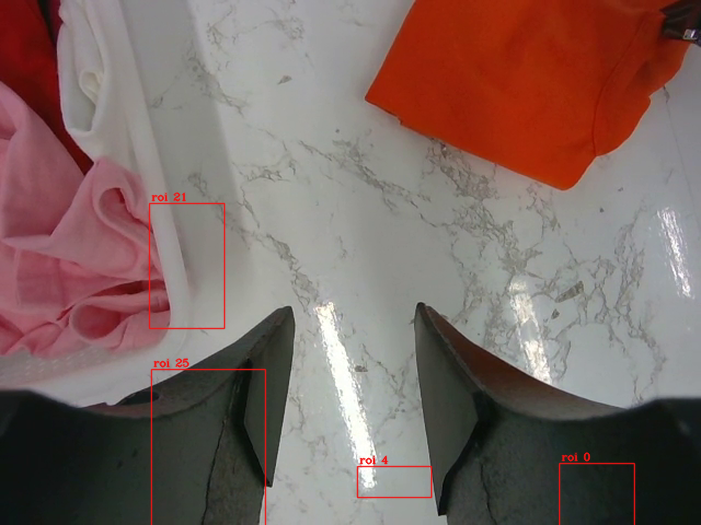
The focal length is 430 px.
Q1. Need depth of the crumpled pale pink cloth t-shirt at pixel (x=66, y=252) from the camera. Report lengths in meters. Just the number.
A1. 0.241

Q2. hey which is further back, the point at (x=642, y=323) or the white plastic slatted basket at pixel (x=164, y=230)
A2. point at (x=642, y=323)

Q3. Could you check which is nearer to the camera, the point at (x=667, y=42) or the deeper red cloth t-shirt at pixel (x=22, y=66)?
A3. deeper red cloth t-shirt at pixel (x=22, y=66)

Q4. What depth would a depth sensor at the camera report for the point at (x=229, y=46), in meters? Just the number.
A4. 0.360

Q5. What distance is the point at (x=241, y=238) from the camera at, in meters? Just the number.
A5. 0.362

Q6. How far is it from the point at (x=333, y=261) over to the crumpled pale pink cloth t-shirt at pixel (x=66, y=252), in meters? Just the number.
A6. 0.187

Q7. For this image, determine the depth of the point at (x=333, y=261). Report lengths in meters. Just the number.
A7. 0.359

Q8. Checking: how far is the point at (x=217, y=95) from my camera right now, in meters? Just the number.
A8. 0.361

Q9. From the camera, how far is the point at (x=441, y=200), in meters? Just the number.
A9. 0.353

